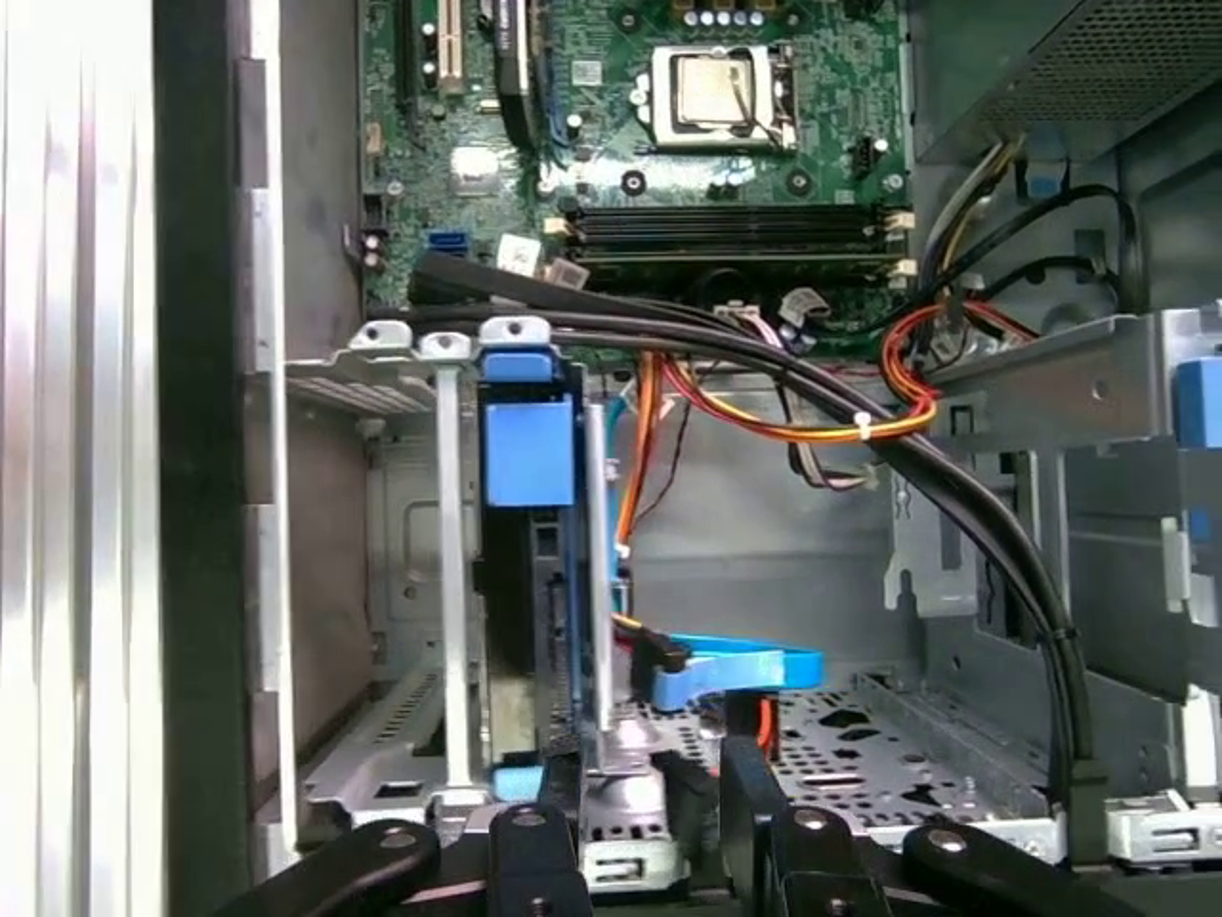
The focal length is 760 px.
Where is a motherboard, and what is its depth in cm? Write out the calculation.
Pixel: (697, 151)
Opposite edges: (363, 158), (904, 158)
Apparent size = 904 - 363 = 541 px
Physical size ≈ 24.4 cm
Distance = focal length × physical size / apparent size = 760 × 24.4 / 541 = 34.3 cm
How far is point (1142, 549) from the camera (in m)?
0.204
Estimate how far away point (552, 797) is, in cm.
12.5
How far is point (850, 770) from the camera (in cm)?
24.9
